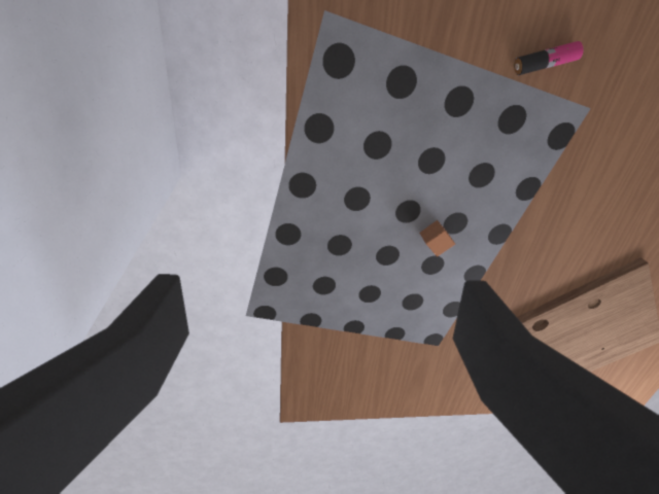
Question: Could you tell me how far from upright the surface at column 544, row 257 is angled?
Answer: roughly 90°

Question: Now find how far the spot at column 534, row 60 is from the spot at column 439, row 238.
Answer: roughly 17 cm

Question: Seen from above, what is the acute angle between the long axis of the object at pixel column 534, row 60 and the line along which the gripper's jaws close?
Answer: roughly 15°

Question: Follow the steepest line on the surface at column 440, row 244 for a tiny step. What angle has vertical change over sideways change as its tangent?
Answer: roughly 0°

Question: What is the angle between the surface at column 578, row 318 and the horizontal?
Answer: roughly 0°

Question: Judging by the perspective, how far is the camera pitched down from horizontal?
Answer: roughly 57°

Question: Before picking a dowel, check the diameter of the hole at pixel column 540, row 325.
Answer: roughly 2 cm

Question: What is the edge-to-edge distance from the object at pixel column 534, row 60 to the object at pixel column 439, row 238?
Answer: roughly 15 cm

